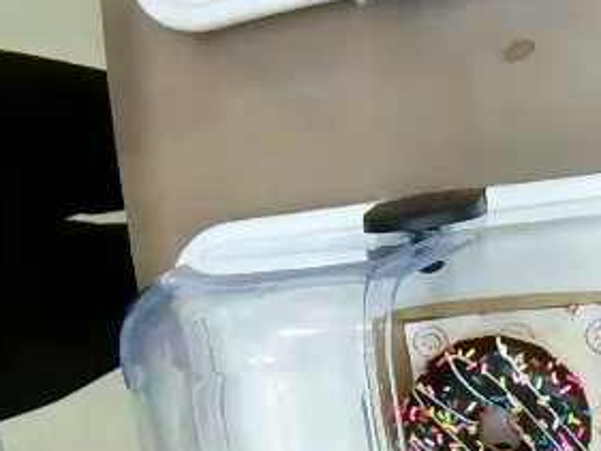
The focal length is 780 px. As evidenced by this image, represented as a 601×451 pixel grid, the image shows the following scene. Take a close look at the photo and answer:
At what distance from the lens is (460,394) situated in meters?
0.360

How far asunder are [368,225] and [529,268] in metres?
0.085

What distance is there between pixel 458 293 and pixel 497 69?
11.6cm

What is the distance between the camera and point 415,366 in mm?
376

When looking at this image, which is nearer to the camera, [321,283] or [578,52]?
[578,52]

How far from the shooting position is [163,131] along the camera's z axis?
450 mm

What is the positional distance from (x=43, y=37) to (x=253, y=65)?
51.10 inches

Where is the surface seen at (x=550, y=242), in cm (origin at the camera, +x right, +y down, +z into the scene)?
(12.0, 0.7, 36.0)

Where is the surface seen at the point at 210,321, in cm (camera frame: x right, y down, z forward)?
(-5.2, 5.4, 43.9)

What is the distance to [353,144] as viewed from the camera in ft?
1.343

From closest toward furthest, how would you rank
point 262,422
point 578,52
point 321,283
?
point 578,52 → point 321,283 → point 262,422

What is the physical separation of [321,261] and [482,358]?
0.097 metres

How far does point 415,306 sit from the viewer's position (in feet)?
1.228

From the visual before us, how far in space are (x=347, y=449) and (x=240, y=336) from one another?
0.288 ft

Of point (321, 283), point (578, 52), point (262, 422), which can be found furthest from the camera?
point (262, 422)

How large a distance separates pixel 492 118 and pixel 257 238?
137mm

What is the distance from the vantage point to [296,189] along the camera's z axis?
1.389 feet

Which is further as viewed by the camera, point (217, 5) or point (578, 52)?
point (217, 5)

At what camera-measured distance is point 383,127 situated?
15.86 inches

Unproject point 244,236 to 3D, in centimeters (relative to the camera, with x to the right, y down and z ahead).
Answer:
(-3.0, 0.5, 41.2)

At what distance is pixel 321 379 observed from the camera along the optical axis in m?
0.420

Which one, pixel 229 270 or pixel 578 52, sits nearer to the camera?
pixel 578 52

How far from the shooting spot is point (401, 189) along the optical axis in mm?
402
